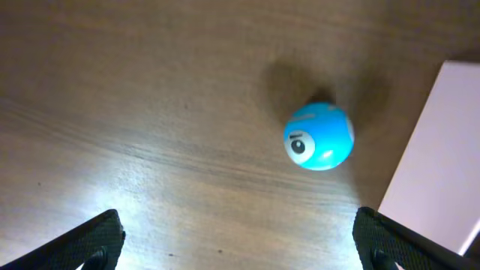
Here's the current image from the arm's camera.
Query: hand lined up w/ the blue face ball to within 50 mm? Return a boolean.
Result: false
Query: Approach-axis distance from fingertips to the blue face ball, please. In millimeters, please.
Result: 105 mm
